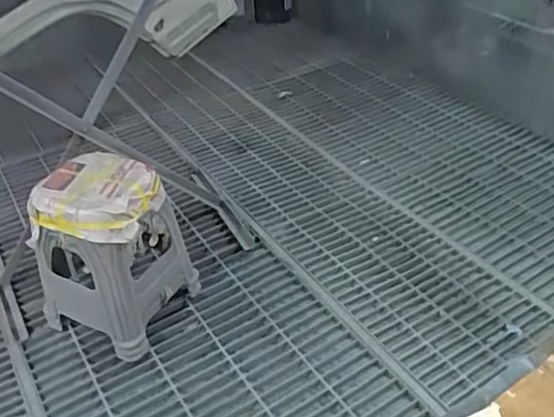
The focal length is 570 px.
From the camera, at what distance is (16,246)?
87.40 inches

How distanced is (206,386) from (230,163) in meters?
1.203

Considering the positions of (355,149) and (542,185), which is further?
(355,149)

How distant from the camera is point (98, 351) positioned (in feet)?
5.973

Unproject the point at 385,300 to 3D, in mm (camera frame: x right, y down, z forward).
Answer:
(367, 312, 1946)

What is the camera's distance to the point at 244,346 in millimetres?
1826

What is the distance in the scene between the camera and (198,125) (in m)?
2.908

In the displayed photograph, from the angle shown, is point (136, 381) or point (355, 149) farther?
point (355, 149)

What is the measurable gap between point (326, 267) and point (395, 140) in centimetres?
98.4

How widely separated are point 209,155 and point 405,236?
1053 millimetres

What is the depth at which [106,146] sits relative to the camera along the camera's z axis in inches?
76.21

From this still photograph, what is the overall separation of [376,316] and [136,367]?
77.6cm

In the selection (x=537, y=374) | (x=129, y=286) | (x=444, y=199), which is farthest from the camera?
(x=444, y=199)

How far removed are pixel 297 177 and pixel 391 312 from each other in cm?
87.1

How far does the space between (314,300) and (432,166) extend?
0.992 metres

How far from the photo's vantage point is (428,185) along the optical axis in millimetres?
2466

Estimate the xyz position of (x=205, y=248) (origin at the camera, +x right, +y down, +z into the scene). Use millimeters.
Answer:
(-272, 154, 2184)

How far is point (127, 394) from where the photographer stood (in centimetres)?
169.1

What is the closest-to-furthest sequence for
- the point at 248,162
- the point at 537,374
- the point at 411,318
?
the point at 537,374
the point at 411,318
the point at 248,162

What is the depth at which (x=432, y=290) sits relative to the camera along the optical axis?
1975 millimetres

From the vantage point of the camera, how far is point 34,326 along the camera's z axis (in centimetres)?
191.4

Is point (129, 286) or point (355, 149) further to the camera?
point (355, 149)

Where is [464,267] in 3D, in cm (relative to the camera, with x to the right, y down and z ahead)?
(66.7, 21.1, 204.1)
